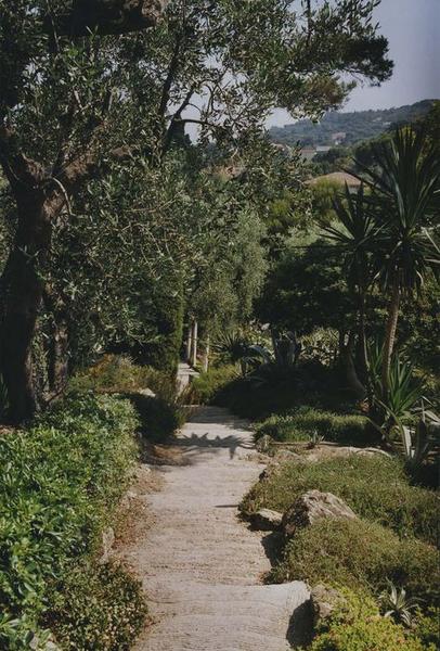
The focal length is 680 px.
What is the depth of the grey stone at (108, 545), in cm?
685.9
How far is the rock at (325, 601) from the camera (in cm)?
494.1
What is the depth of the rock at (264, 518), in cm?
764.8
